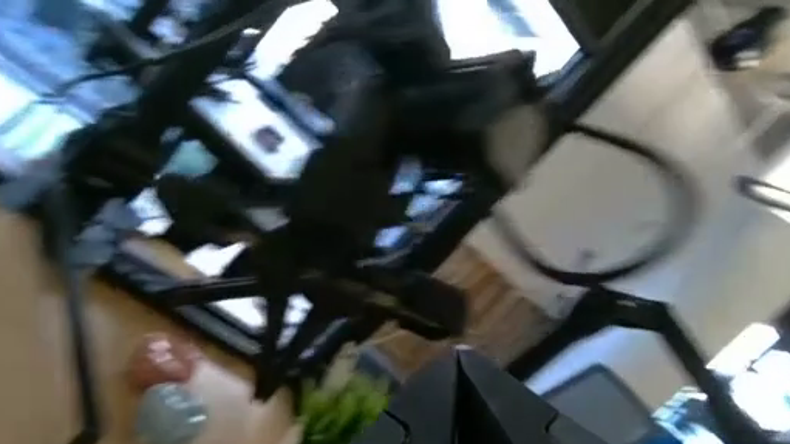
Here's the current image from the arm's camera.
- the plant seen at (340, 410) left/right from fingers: Left by 7.5 cm
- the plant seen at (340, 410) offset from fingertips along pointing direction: 32.4 cm
